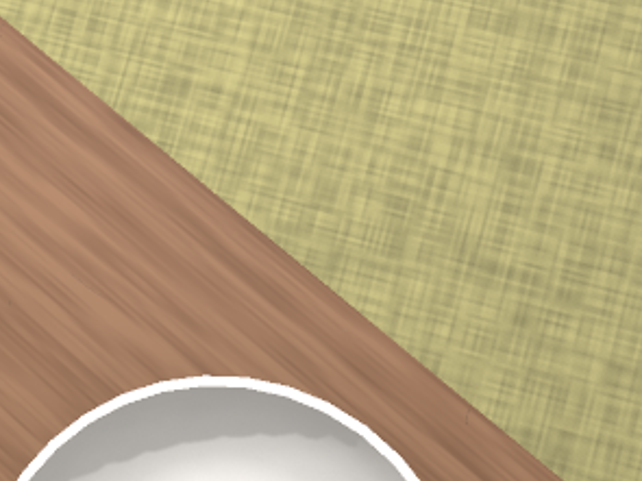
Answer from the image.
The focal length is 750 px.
depth of pixel (560, 323): 26.1cm
pixel (238, 77) distance from viewpoint: 27.0cm
sensor-to-pixel (233, 179) distance: 26.3cm
pixel (81, 81) depth (from camera): 26.6cm
depth to pixel (342, 3): 27.7cm
distance from pixel (81, 81) to pixel (436, 247): 13.8cm
range to pixel (436, 247): 26.3cm
